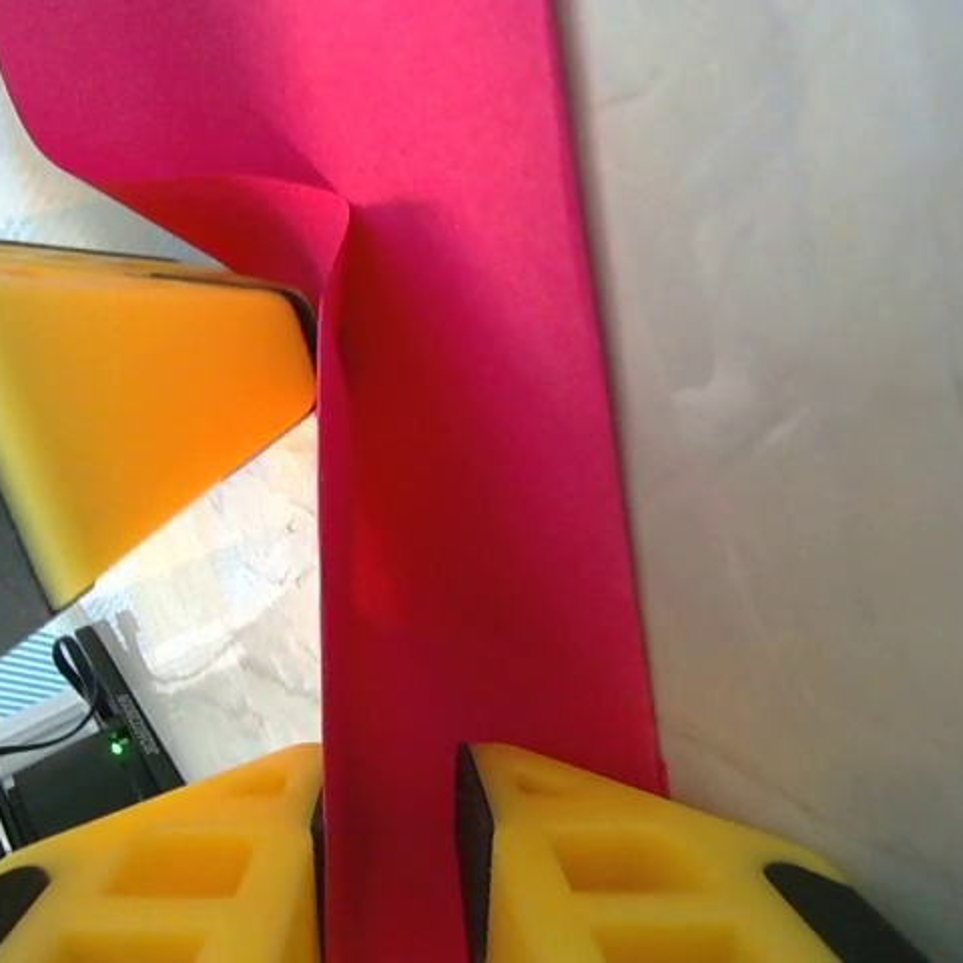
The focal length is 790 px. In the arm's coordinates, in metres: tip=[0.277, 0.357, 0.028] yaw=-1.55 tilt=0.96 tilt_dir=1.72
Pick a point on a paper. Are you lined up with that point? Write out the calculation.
Paper: at (368, 155)
Where the gripper would land, going straight down: (440, 756)
Offset right in the picture ≈ -0.023 m
Offset up in the picture ≈ 0.064 m
Picture right, in the arm's axes = (cos(yaw), sin(yaw)) = (cos(-1.55), sin(-1.55)) = (0.021, -1.000)
Picture up, in the arm's axes = (-sin(yaw), cos(yaw)) = (1.000, 0.021)
Move = offset right × picture right + offset up × picture up = -0.023 × (0.021, -1.000) + 0.064 × (1.000, 0.021) = (0.064, 0.024) m
Goal = tip + move = (0.277, 0.357) + (0.064, 0.024) = (0.341, 0.381) m
Length of the move = √(0.064² + 0.024²) = 0.068 m
Lined up (within 0.02 m)? 0.068 ≥ 0.02, so no
